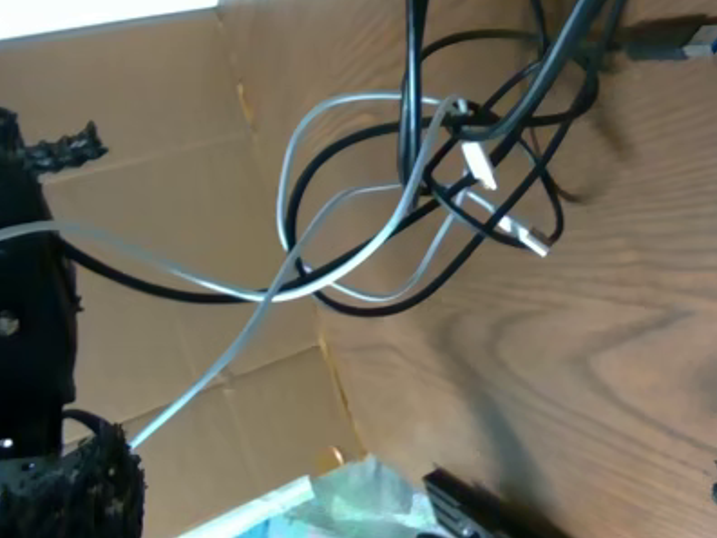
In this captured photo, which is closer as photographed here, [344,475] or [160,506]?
[160,506]

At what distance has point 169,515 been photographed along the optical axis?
3.153 ft

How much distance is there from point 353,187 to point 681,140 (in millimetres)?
423

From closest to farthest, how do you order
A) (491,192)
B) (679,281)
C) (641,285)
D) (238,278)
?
(679,281)
(641,285)
(491,192)
(238,278)

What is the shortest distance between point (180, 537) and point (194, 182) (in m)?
0.567

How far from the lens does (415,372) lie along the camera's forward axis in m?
0.656

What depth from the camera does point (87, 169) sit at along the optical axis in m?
0.939

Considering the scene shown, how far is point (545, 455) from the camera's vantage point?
1.442 ft

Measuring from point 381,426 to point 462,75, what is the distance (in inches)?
24.17

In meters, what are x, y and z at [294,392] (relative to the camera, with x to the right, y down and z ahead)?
(-0.107, 0.209, 1.024)

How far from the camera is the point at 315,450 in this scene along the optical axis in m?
1.031

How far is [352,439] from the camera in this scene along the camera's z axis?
1051mm

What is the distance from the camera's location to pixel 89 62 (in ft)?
3.104

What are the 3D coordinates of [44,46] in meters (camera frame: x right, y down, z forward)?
(-0.481, -0.344, 0.930)

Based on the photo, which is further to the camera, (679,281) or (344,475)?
(344,475)

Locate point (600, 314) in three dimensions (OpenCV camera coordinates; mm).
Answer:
(139, 26, 327)

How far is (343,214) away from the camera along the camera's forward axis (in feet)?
2.321

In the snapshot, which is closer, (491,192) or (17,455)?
(17,455)

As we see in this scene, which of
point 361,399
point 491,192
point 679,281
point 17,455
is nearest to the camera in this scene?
point 17,455

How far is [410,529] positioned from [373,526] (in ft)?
0.233

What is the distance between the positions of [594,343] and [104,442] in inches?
12.02

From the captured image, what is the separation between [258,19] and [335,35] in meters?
0.275

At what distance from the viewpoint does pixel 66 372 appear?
0.689ft
